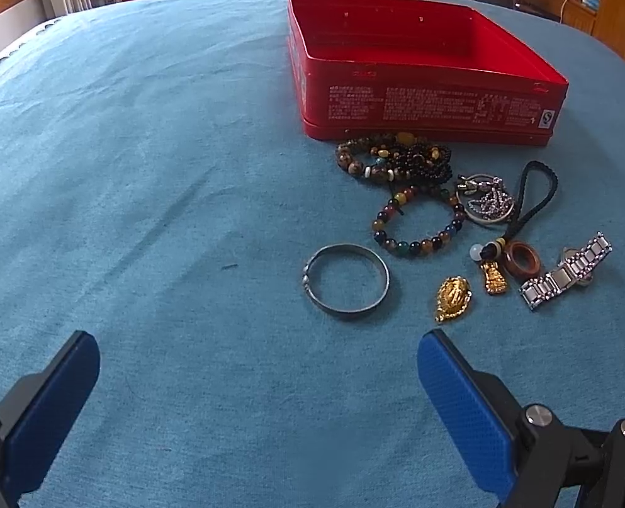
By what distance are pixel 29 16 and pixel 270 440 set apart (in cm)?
210.7

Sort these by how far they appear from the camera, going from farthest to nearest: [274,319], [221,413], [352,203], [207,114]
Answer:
[207,114] → [352,203] → [274,319] → [221,413]

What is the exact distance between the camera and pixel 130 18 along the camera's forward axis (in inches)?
21.78

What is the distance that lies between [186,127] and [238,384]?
0.223m

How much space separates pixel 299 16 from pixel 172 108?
210 millimetres

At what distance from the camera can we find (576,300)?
0.695 ft

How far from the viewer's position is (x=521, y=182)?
0.882 feet

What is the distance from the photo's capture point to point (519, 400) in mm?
172

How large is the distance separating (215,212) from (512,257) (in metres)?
0.192

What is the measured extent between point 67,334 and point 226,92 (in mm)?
264

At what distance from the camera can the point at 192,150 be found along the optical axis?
0.918ft

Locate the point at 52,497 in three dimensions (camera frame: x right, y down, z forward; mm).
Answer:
(-115, 119, 124)

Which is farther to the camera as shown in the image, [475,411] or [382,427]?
[382,427]

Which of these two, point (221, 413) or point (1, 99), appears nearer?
point (221, 413)

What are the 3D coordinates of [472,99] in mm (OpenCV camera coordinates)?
(133, -121, 275)

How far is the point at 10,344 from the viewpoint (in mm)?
169

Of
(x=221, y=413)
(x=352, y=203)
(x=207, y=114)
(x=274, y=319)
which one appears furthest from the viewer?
(x=207, y=114)

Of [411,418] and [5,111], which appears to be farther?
[5,111]

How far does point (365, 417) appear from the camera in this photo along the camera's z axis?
16.8cm

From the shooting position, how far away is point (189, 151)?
280 mm

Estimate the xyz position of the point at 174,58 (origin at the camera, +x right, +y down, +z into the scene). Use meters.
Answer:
(-0.162, -0.237, 0.403)

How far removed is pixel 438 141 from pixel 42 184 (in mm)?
330

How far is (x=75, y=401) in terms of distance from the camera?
0.271 ft
